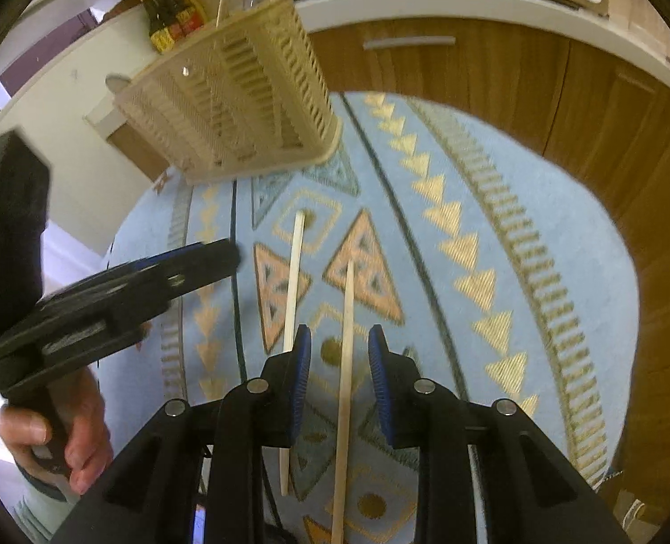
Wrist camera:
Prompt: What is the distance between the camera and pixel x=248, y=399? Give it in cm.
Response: 7.2 centimetres.

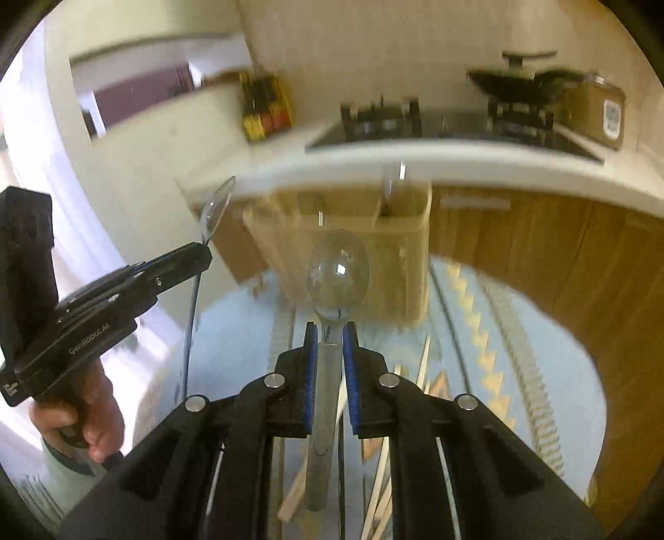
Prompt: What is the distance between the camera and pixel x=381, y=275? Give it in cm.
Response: 23.7 centimetres.

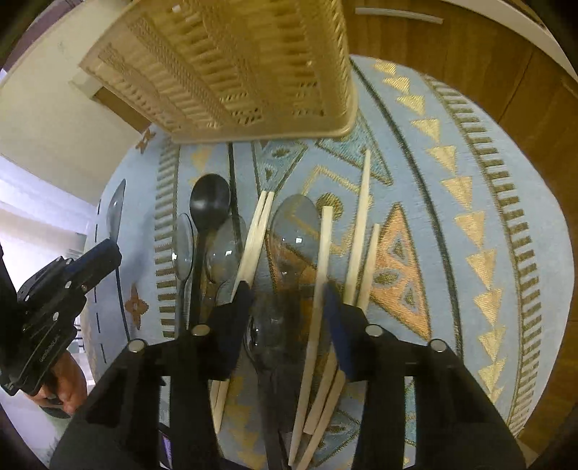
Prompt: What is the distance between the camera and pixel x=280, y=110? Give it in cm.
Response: 13.4 centimetres.

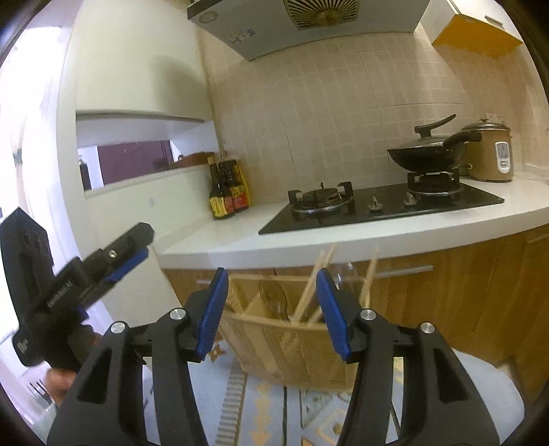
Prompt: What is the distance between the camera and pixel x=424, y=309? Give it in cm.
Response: 40.3 centimetres.

